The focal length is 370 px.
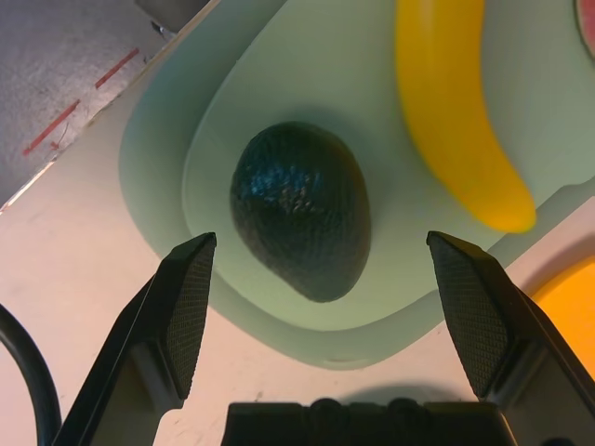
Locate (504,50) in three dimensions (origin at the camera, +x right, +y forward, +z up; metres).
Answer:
(0.104, 0.178, 0.085)

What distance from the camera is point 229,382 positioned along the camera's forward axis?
0.721 feet

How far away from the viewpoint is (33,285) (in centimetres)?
18.5

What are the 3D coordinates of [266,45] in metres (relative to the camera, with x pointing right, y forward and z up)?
(-0.012, 0.164, 0.080)

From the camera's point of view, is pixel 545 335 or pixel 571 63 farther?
pixel 571 63

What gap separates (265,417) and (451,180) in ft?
0.517

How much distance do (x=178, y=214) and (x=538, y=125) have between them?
0.195 m

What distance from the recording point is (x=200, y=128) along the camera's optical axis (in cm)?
17.1

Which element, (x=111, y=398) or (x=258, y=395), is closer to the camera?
(x=111, y=398)

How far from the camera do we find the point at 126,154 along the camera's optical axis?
17.2 cm

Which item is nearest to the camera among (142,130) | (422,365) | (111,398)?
(111,398)

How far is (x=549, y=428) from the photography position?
0.235 ft

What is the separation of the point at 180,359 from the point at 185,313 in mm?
11

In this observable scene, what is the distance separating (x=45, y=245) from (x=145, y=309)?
0.130 meters

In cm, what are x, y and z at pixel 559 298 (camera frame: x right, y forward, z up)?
(16.7, 22.7, -4.8)

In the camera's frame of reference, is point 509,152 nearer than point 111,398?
No

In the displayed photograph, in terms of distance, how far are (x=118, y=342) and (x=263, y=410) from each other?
35 mm

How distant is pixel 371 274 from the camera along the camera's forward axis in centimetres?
20.8

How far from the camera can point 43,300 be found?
188 millimetres

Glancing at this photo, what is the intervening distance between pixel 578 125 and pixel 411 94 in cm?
10.5

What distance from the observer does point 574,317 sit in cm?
23.3

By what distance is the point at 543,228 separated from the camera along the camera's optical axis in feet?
0.709

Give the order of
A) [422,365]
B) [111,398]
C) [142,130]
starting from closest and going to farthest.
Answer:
[111,398], [142,130], [422,365]
